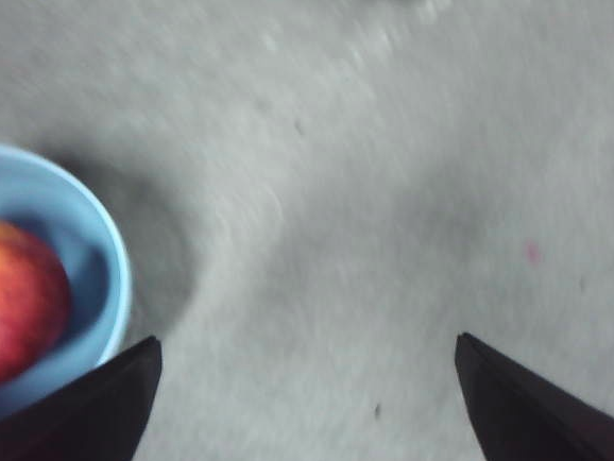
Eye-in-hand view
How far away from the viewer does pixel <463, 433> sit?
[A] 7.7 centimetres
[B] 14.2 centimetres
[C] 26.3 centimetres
[C] 26.3 centimetres
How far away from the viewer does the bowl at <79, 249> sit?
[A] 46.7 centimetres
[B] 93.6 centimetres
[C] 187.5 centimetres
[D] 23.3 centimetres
[D] 23.3 centimetres
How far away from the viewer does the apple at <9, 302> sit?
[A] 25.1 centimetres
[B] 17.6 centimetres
[B] 17.6 centimetres
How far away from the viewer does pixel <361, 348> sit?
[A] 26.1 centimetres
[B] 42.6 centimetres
[A] 26.1 centimetres
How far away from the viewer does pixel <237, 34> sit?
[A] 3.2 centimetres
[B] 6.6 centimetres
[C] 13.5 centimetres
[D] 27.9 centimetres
[D] 27.9 centimetres
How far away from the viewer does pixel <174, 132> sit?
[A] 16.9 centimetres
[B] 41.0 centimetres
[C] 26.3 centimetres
[C] 26.3 centimetres
